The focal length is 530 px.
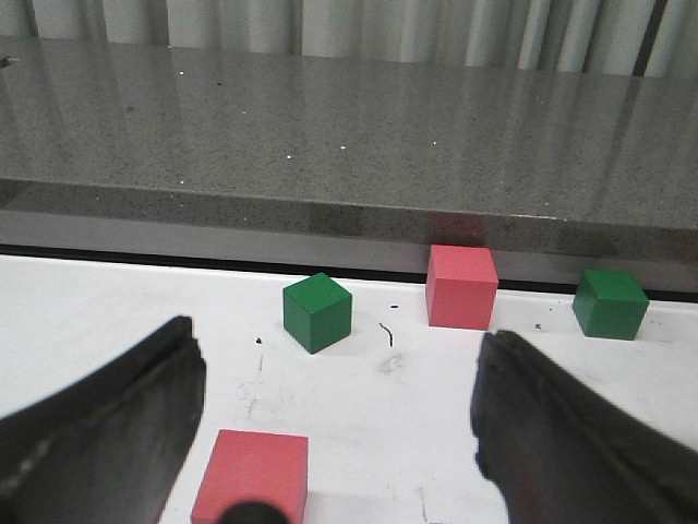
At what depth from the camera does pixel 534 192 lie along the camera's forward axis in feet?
1.955

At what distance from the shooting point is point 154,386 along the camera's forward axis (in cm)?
9.0

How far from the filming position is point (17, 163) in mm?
607

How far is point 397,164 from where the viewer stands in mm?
649

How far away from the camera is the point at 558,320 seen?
553mm

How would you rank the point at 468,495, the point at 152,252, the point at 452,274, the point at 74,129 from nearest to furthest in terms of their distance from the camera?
the point at 468,495 → the point at 452,274 → the point at 152,252 → the point at 74,129

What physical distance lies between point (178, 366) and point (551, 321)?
51.4 cm

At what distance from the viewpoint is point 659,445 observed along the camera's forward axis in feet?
0.235

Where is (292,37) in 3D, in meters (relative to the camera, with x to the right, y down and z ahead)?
(-0.117, -0.410, 1.103)

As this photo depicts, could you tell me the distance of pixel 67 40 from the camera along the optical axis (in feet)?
3.666

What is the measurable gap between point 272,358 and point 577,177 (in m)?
0.412

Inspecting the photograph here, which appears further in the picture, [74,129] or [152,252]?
[74,129]

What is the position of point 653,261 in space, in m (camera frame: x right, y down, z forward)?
(0.317, 0.025, 0.564)

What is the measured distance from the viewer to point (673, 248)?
55.4 cm

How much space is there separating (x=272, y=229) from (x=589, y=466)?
521 millimetres

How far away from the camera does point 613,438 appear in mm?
74

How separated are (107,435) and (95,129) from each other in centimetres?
71.4

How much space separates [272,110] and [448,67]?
0.436 metres

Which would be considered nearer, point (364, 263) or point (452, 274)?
point (452, 274)

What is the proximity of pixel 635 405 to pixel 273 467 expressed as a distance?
0.319m

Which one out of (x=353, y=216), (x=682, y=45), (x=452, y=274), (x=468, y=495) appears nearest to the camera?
(x=468, y=495)

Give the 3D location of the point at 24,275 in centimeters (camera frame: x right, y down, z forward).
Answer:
(-35.2, 4.1, 58.4)
